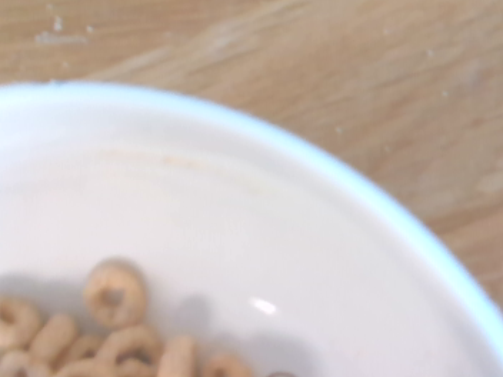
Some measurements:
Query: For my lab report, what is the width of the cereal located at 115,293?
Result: 1.2 centimetres
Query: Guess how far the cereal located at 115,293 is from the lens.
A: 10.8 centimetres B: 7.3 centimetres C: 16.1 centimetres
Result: C
